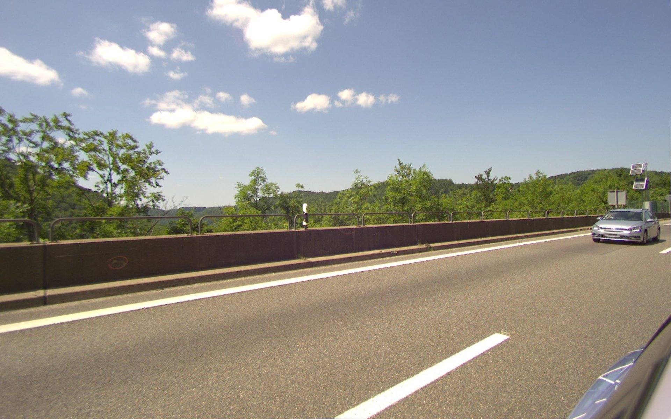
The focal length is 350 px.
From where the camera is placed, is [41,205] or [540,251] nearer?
[540,251]

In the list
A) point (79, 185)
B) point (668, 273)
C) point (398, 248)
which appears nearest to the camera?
point (668, 273)

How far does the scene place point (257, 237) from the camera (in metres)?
8.21

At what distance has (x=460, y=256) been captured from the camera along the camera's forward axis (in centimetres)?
1019

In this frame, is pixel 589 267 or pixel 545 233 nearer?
pixel 589 267

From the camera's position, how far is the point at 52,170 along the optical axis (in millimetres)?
13990

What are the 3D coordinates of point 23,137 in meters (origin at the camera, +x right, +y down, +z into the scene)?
(-12.14, -2.58, 13.68)

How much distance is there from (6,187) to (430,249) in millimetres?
16336

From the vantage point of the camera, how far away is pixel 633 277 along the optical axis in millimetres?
7286

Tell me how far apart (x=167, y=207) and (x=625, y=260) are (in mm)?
17621

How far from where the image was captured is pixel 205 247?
7.39 meters

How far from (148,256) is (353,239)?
17.8 feet

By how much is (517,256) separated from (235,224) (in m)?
11.0

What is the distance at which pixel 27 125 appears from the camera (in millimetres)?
13443

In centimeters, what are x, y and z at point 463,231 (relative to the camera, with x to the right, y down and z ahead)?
(531, 100, 1392)

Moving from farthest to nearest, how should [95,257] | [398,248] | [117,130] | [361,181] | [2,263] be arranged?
[361,181], [117,130], [398,248], [95,257], [2,263]

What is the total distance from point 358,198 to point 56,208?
16.2 meters

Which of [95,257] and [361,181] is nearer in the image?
[95,257]

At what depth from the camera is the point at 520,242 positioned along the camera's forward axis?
13.9 m

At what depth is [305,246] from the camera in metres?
9.07

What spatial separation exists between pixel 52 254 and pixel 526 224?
18.8 metres

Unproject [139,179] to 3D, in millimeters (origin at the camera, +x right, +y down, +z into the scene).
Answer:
(-7850, -1023, 14232)

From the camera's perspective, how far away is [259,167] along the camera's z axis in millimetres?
17695
